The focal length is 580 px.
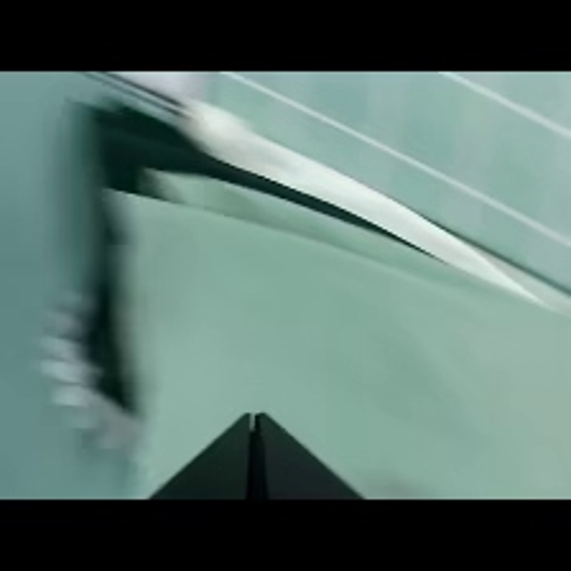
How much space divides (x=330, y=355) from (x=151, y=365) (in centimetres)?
12.2

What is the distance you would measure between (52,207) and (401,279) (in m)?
0.243

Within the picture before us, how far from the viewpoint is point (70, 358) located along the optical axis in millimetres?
418

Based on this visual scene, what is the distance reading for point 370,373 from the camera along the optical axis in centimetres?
39.2

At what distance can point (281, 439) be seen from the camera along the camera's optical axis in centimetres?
16.9

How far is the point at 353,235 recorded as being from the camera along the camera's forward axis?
387 millimetres

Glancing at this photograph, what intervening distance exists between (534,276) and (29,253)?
34.1 cm

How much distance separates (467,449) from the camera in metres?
0.394

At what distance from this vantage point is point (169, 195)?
15.49 inches

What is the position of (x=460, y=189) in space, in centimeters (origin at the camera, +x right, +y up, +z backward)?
(13.5, 8.1, -37.2)

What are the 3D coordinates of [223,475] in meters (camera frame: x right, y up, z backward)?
(-0.006, -0.039, -0.143)

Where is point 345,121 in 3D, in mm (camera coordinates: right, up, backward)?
(62, 125, -372)

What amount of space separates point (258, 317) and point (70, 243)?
0.462 ft

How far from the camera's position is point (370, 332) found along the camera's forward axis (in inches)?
15.42

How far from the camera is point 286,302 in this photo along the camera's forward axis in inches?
15.42

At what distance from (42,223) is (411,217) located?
0.251 metres

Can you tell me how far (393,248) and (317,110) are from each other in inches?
4.00

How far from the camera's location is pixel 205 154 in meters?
0.387
